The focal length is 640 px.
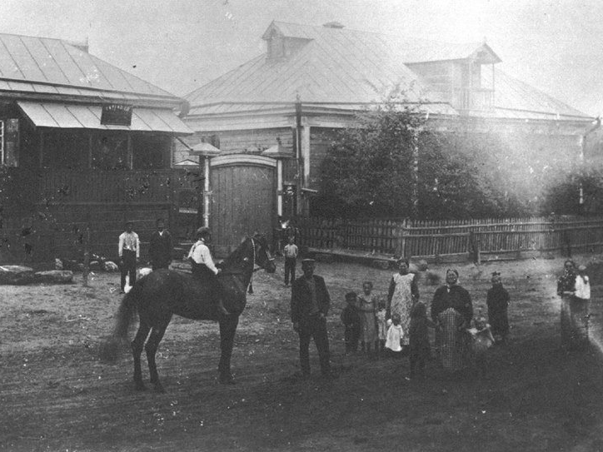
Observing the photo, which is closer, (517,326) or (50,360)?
(50,360)

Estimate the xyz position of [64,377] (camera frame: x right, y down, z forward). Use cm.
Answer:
(-293, 188, 786)

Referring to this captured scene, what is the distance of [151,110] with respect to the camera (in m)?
10.5

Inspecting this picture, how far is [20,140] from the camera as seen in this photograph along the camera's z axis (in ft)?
34.2

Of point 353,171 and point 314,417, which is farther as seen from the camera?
point 353,171

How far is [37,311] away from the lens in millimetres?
8827

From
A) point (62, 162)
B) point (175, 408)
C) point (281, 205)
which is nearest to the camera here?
point (175, 408)

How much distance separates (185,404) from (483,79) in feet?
36.5

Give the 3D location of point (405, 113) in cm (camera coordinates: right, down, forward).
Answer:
(243, -265, 1531)

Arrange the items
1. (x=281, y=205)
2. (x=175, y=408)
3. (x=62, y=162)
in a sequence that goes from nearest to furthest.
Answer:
(x=175, y=408)
(x=62, y=162)
(x=281, y=205)

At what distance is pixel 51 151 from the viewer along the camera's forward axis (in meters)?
9.44

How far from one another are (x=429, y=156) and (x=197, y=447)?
912 cm

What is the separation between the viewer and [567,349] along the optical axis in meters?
10.3

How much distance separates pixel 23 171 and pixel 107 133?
1448 millimetres

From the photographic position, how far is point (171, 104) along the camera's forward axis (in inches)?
419

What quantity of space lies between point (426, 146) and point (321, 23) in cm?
483

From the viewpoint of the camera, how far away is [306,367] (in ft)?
29.3

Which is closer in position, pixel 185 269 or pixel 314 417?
pixel 314 417

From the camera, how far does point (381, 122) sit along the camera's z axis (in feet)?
49.3

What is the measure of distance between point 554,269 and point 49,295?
916cm

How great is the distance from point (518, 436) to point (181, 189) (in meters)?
6.56

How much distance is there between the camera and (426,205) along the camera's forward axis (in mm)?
13761

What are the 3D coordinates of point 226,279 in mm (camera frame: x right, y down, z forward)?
(-1016, 725, 8737)
